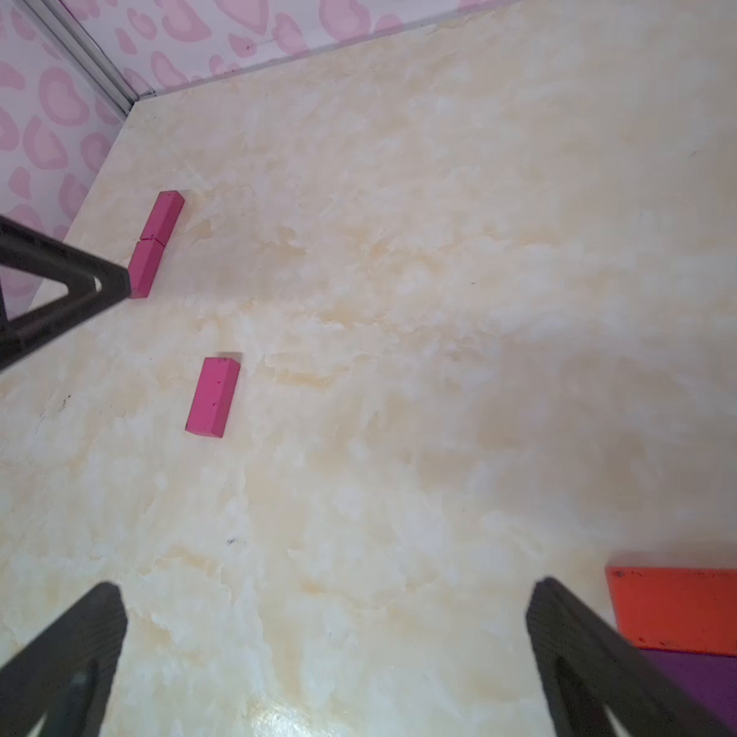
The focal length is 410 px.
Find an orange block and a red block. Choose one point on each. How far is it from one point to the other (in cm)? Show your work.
Orange block: at (690, 610), depth ≈ 17.6 cm
Red block: at (219, 370), depth ≈ 34.2 cm
Offset across the image ≈ 25.9 cm
Depth offset = 34.2 − 17.6 = 16.6 cm
Distance = √(offset across the image² + depth offset²) = √(25.9² + 16.6²) = 30.8 cm
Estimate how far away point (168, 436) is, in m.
0.360
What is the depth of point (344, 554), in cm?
25.9
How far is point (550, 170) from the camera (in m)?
0.290
